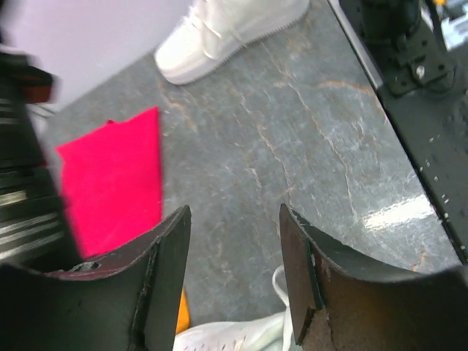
the shoe at pixel (218, 27) distance from lens	43.8 centimetres
the red cloth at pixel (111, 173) depth	51.8 centimetres
the red cloth horizontal side vs hand	Left
sideways move to the shoe at pixel (218, 27)	Left 2.8 centimetres
